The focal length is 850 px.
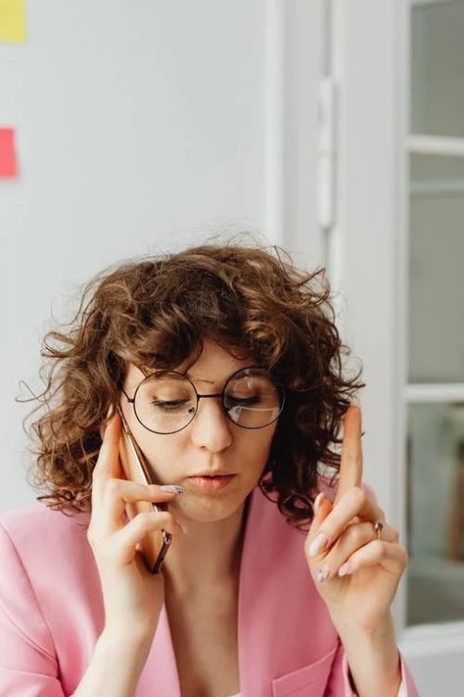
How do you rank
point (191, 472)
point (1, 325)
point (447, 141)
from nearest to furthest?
1. point (191, 472)
2. point (1, 325)
3. point (447, 141)

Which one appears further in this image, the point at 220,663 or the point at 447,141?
the point at 447,141

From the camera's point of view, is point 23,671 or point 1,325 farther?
point 1,325

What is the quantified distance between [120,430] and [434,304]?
0.89 metres

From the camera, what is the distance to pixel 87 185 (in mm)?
1353

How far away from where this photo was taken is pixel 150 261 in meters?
1.05

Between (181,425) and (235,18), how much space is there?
0.82 m

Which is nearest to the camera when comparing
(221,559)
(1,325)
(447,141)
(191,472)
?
(191,472)

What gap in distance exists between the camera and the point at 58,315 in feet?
4.41

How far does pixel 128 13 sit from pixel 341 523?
0.89 m

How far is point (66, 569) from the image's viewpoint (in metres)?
1.02

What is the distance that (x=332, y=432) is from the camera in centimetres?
114

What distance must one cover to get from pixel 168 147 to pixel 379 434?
634mm

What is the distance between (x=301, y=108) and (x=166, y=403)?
2.46 ft

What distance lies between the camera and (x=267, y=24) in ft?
4.73

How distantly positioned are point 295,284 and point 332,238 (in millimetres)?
493

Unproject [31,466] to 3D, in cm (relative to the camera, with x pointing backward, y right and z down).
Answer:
(-122, -29, 17)

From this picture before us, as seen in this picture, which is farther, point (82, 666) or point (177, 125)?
point (177, 125)

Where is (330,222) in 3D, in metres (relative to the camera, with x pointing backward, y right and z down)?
(-1.50, 0.17, -0.22)

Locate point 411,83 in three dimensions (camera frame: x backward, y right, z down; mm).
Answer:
(-1608, 341, -501)

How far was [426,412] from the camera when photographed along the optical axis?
5.50 feet

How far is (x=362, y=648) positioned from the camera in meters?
1.03

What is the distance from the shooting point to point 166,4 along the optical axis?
4.56ft
